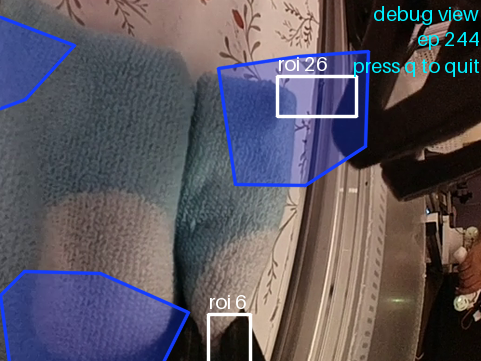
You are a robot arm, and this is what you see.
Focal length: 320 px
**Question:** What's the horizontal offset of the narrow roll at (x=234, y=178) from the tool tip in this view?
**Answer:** Estimate: 0.007 meters right.

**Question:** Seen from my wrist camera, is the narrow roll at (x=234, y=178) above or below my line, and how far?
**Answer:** Around 0.044 meters up, I think.

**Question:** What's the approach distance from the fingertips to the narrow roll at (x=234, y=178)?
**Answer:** Roughly 0.014 meters ahead of the tips.

